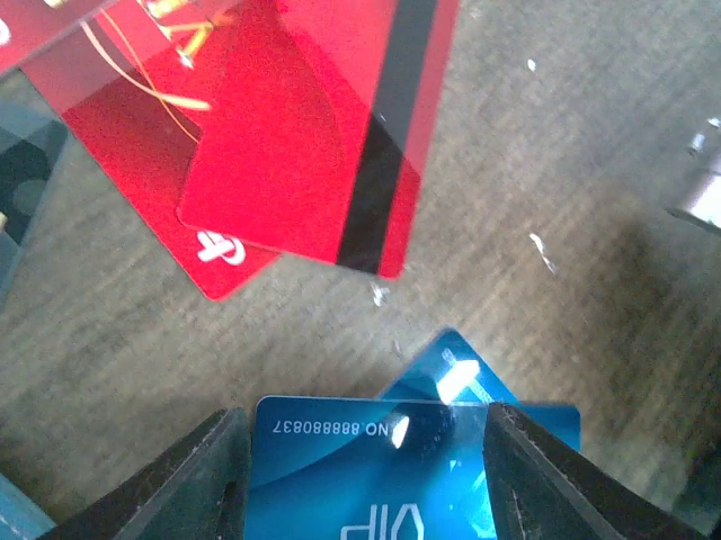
Question: If I tell a helper to swap the red card at (309, 163) with the blue VIP card at (448, 371), in which direction would they carry the blue VIP card at (448, 371) across the image, right or left?
Answer: left

Question: Always grabbing the rightmost remaining item in view, which of the red card at (309, 163) or the blue VIP card at (448, 371) gets picked second?
Answer: the red card

